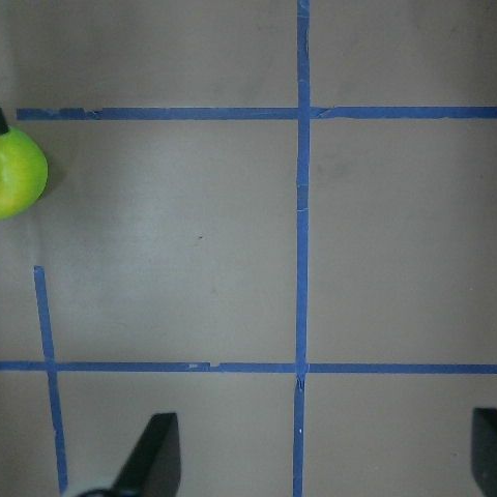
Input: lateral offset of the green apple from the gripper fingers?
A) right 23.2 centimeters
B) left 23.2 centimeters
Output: B
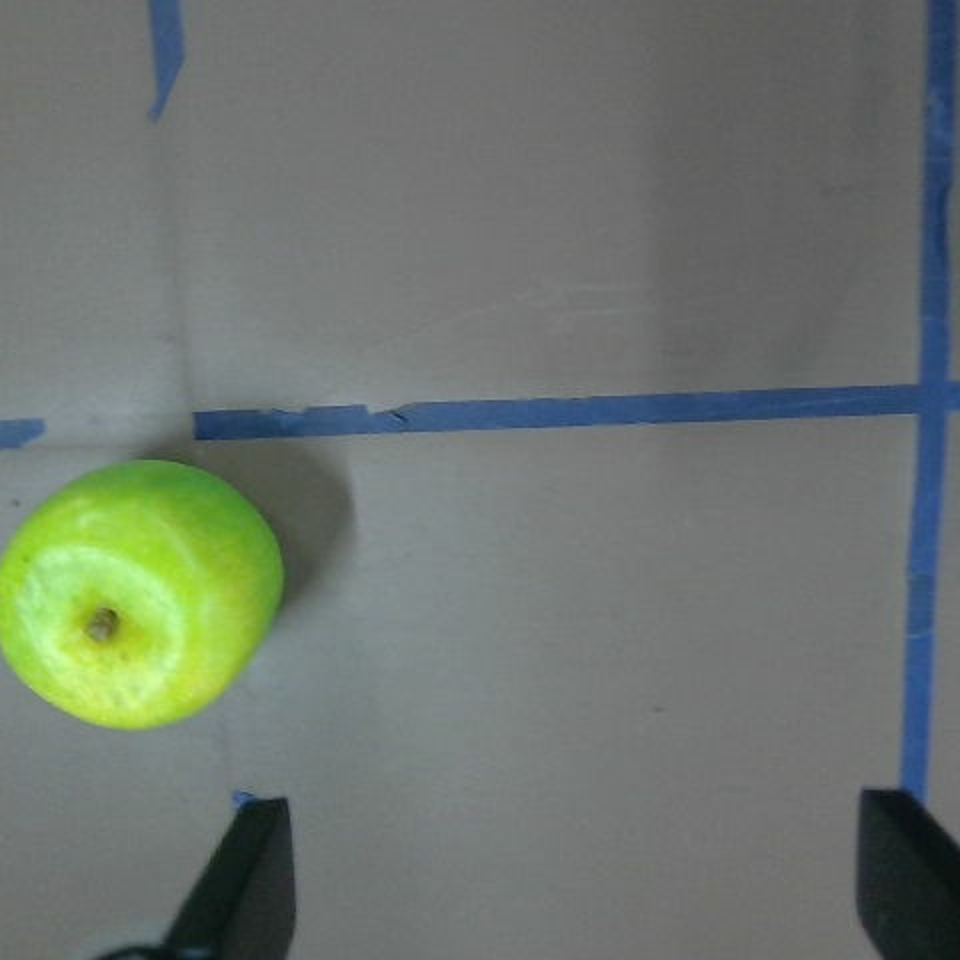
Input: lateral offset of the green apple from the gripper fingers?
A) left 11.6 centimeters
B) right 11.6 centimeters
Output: A
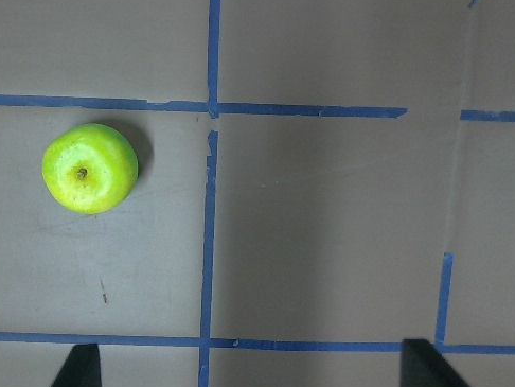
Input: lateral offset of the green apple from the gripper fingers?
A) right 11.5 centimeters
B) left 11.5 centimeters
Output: B
